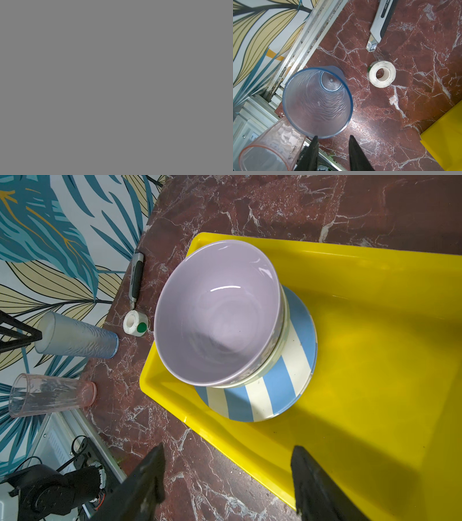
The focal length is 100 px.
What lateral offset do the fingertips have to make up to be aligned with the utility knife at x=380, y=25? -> 9.6 cm right.
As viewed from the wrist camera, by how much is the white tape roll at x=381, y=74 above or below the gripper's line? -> 0.8 cm up.
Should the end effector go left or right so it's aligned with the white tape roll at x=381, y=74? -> Right.
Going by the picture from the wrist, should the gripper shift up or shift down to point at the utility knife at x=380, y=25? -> Up.
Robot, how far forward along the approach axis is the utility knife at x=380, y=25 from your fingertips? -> Around 15.9 cm.
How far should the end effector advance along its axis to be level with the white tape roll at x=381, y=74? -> Around 14.9 cm.
